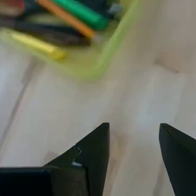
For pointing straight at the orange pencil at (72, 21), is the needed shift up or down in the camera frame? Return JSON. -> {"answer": "up"}
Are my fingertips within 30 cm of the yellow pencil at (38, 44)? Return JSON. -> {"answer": true}
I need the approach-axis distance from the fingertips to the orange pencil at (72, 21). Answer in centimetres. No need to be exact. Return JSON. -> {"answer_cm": 14}
